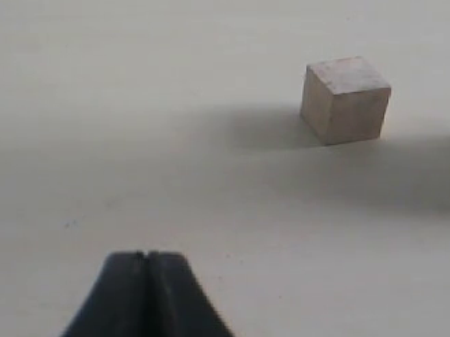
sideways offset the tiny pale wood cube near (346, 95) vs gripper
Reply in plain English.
Roughly 122 mm to the right.

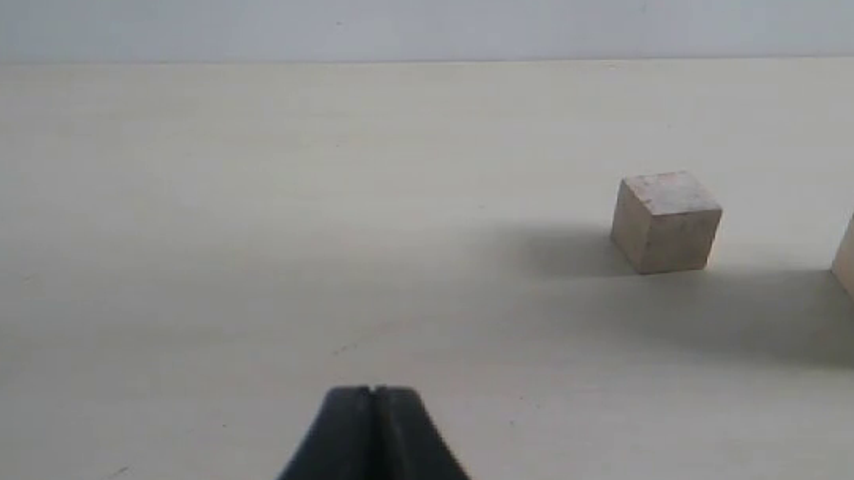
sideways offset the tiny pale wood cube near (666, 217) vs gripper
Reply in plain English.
Roughly 153 mm to the right.

